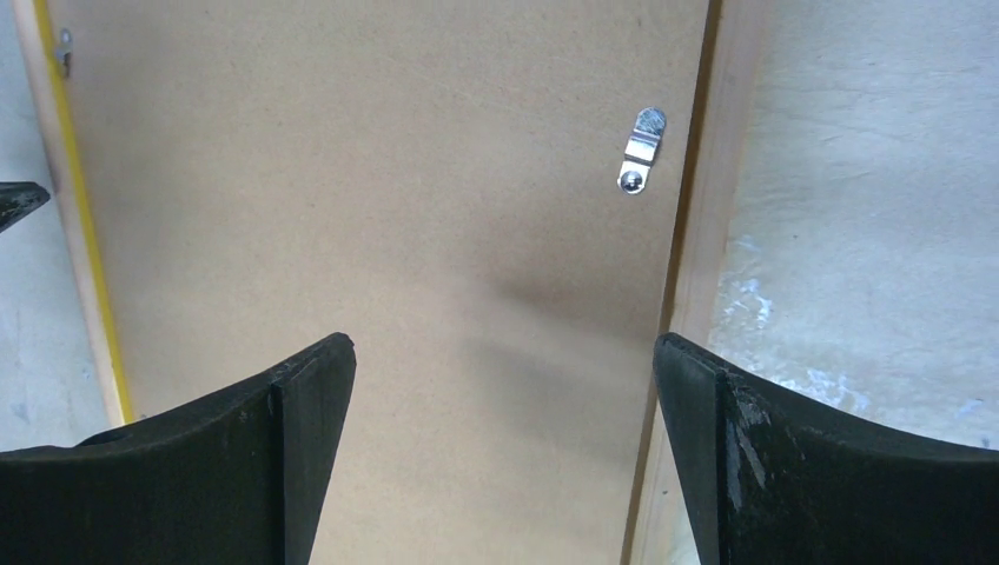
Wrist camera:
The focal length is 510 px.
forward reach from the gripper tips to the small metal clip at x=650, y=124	9.6 centimetres
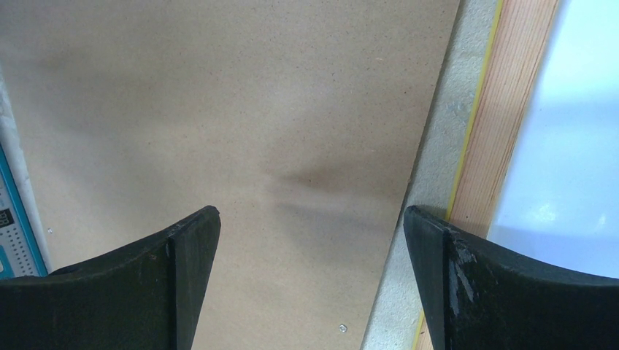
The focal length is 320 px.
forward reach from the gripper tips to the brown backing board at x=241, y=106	5.3 centimetres
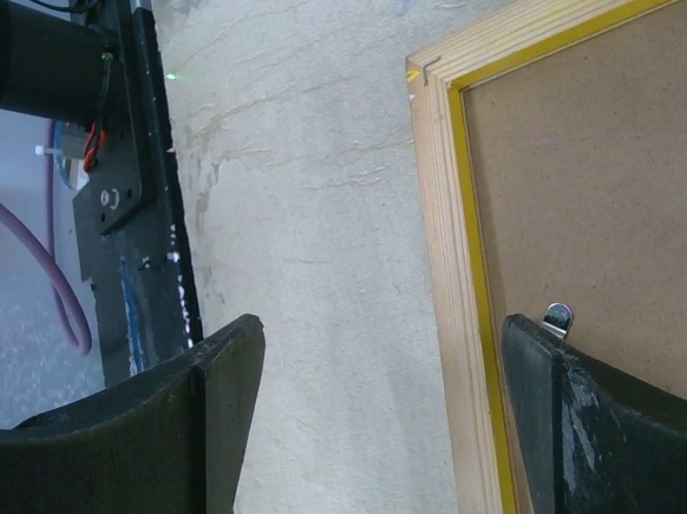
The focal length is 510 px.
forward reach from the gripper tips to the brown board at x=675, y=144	2.2 centimetres
